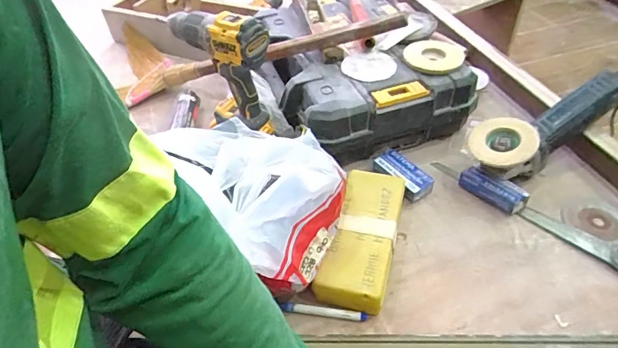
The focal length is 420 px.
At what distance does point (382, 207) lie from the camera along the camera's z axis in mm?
615

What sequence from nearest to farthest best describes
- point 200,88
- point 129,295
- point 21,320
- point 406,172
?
1. point 21,320
2. point 129,295
3. point 406,172
4. point 200,88

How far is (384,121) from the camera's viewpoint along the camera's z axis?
0.678 m

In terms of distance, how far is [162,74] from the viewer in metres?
0.918

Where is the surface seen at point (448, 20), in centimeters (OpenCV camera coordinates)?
(35.6, -39.2, 107.2)

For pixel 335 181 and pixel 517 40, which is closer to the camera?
pixel 335 181

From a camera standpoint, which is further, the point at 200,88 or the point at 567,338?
the point at 200,88

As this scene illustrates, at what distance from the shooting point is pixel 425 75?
28.11 inches

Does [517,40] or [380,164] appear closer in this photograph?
[380,164]

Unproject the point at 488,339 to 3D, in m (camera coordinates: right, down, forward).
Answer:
(0.220, 0.203, 0.515)

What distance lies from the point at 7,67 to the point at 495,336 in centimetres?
55.2

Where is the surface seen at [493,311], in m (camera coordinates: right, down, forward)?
(0.239, 0.178, 0.543)

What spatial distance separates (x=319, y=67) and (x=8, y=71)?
596 mm

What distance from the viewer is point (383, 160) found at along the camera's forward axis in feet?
2.336

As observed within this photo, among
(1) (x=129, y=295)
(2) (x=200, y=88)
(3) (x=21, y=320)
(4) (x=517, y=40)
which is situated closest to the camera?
(3) (x=21, y=320)

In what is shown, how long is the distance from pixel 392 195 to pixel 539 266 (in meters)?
0.224

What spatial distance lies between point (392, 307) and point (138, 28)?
2.952 ft

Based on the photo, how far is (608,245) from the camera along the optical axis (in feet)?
1.962

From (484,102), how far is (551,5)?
166.6 cm

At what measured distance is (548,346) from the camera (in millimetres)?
507

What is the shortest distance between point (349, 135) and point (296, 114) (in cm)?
12.0

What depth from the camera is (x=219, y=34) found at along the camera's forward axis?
0.607m

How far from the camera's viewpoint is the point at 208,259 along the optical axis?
0.323 m
